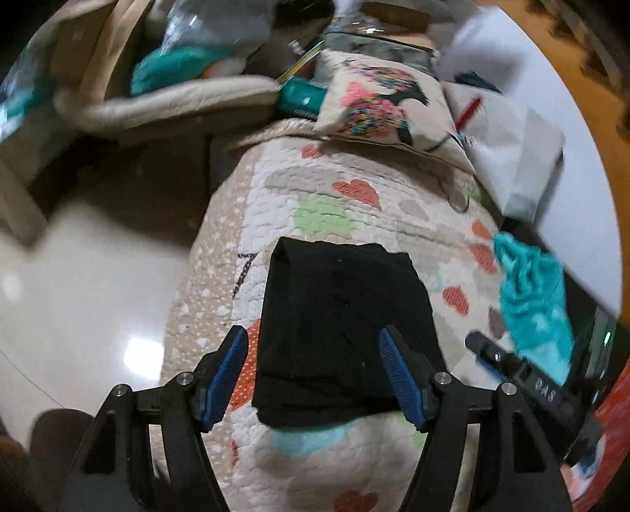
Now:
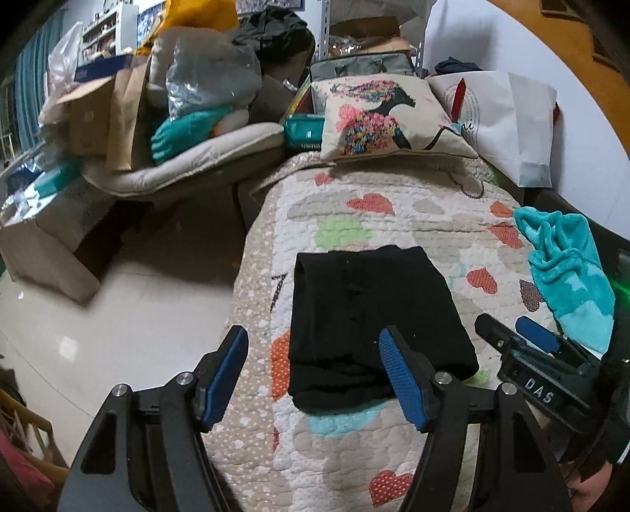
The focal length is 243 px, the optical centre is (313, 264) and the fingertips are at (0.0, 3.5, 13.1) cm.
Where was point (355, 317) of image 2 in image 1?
[340, 325]
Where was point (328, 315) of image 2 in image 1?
[313, 324]
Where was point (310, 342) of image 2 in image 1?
[291, 354]
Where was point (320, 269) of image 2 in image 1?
[309, 266]
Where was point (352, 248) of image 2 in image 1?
[333, 238]
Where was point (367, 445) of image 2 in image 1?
[335, 464]
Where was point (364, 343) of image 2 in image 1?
[346, 358]
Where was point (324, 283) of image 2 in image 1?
[312, 283]
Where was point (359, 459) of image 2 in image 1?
[325, 479]
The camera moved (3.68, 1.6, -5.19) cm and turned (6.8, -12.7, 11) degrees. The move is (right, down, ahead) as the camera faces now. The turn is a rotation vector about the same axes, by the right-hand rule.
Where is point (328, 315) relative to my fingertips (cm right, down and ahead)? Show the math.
Match in image 1: (313, 324)
Lens distortion: small
Without the rotation = (313, 324) rotated by (-6.8, 12.7, -11) degrees = (384, 351)
Shift in x = 384 − 328 = 56 px
Pixels from centre = 384 − 313 = 71 px
Depth = (focal length × move right − pixels from centre × move ahead) ÷ shift = (243 × 3.68 − 71 × (-5.19)) ÷ 56 = (894.24 − (-368.49)) ÷ 56 = 1262.73 ÷ 56 = 22.5 cm
Right of the camera = (x − centre x) × depth ÷ focal length = (328 − 313) × 22.5 ÷ 243 = 1.4 cm
Down from the camera = (y − centre y) × depth ÷ focal length = (315 − 264) × 22.5 ÷ 243 = 4.7 cm
From the fingertips = (right, down, depth) − fingertips = (1.4, 4.7, 22.5) − (0.0, 3.5, 13.1) = (1.4, 1.2, 9.4) cm
If I closed now, would that point be between the fingertips? no
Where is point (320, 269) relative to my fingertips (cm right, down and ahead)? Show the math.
Match in image 1: (309, 266)
Lens distortion: small
Without the rotation = (309, 266) rotated by (-6.8, 12.7, -11) degrees = (367, 291)
Shift in x = 367 − 320 = 47 px
Pixels from centre = 367 − 313 = 54 px
Depth = (focal length × move right − pixels from centre × move ahead) ÷ shift = (243 × 3.68 − 54 × (-5.19)) ÷ 47 = (894.24 − (-280.26)) ÷ 47 = 1174.5 ÷ 47 = 25.0 cm
Right of the camera = (x − centre x) × depth ÷ focal length = (320 − 313) × 25.0 ÷ 243 = 0.7 cm
Down from the camera = (y − centre y) × depth ÷ focal length = (269 − 264) × 25.0 ÷ 243 = 0.5 cm
From the fingertips = (right, down, depth) − fingertips = (0.7, 0.5, 25.0) − (0.0, 3.5, 13.1) = (0.7, -3.0, 11.9) cm
If I closed now, would that point be between the fingertips? no
